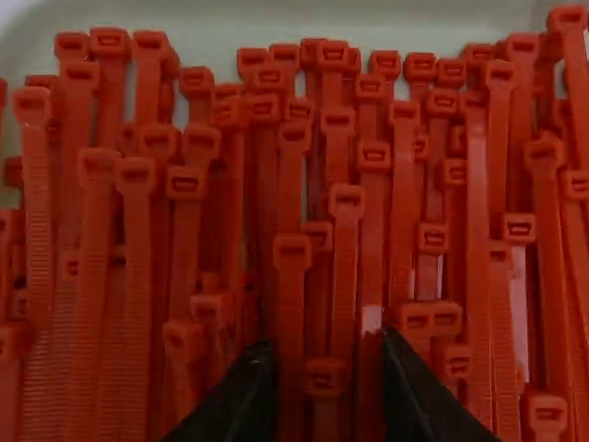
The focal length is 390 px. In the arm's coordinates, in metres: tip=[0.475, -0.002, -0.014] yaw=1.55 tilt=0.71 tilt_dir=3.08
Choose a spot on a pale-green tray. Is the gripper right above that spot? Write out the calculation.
Pale-green tray: pixel (200, 17)
Where the gripper would land: (328, 355)
Error right in the picture ≈ -0.038 m
Error up in the picture ≈ 0.097 m
Picture right, in the arm's axes = (cos(yaw), sin(yaw)) = (cos(1.55), sin(1.55)) = (0.021, 1.000)
Picture up, in the arm's axes = (-sin(yaw), cos(yaw)) = (-1.000, 0.021)
Move = error right × picture right + error up × picture up = -0.038 × (0.021, 1.000) + 0.097 × (-1.000, 0.021) = (-0.098, -0.036) m
Target = tip + move = (0.475, -0.002) + (-0.098, -0.036) = (0.377, -0.038) m
Length of the move = √((-0.098)² + (-0.036)²) = 0.104 m
Lined up (within 0.02 m)? 0.104 ≥ 0.02, so no
